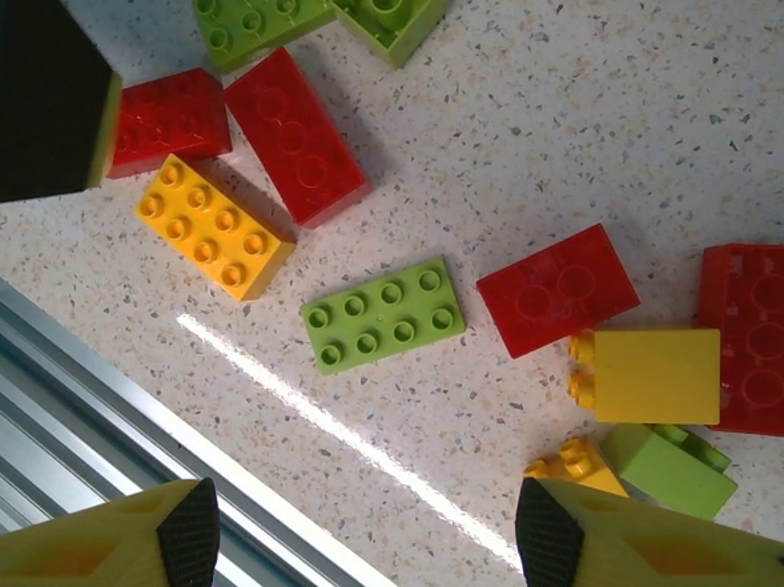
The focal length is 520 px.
Suppose a pointer is wrongly resting on the yellow brick at pixel (238, 252) instead of the red lego at pixel (569, 286). To fix it, should it slide left or right in the picture?
=> right
If the photo were a map with north at the top, would the yellow block at pixel (640, 376) be south of the yellow brick at pixel (238, 252)?
=> yes
To widen the gap between the red lego at pixel (569, 286) and the yellow brick at pixel (238, 252) by nudging only the yellow brick at pixel (238, 252), which side of the yellow brick at pixel (238, 252) do you touch, left or right, in the camera's view?
=> right
With y measured upward from the image's bottom edge, which of the yellow block at pixel (640, 376) or the yellow brick at pixel (238, 252) comes first when sorting by y ascending?
=> the yellow block
To grab the yellow block at pixel (640, 376), should the gripper move toward the left or right side of the image?
=> right
